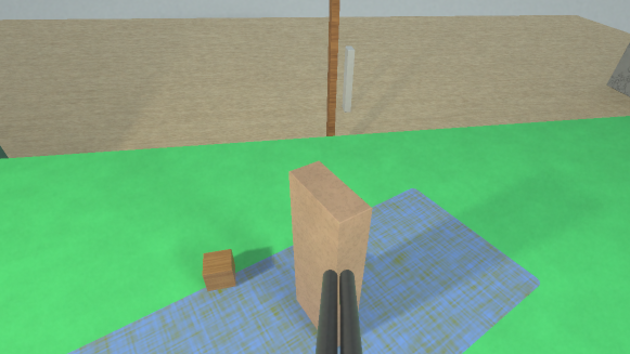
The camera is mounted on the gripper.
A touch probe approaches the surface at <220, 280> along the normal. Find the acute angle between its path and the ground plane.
About 0°
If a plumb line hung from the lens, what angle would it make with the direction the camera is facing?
About 53°
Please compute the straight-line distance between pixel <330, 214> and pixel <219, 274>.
About 0.247 m
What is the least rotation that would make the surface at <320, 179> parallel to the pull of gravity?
About 90°
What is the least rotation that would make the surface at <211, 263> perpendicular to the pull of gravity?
About 0°
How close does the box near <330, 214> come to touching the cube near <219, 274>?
About 0.089 m
